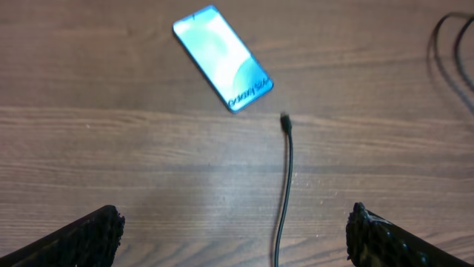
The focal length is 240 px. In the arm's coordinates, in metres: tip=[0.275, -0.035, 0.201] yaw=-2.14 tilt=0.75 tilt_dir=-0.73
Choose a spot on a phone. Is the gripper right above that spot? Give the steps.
Phone: at (241, 81)
Spot straight below the gripper: (210, 208)
Offset right in the image ≈ 0.035 m
Offset up in the image ≈ 0.171 m
Image right, in the arm's axes = (cos(yaw), sin(yaw)) = (cos(-2.14), sin(-2.14)) = (-0.539, -0.842)
Image up, in the arm's axes = (-sin(yaw), cos(yaw)) = (0.842, -0.539)
Move = offset right × image right + offset up × image up = 0.035 × (-0.539, -0.842) + 0.171 × (0.842, -0.539) = (0.125, -0.122) m
Target = tip + move = (0.275, -0.035) + (0.125, -0.122) = (0.400, -0.157) m
Length of the move = √(0.125² + (-0.122)²) = 0.175 m
Lined up (within 0.02 m)? 0.175 ≥ 0.02, so no
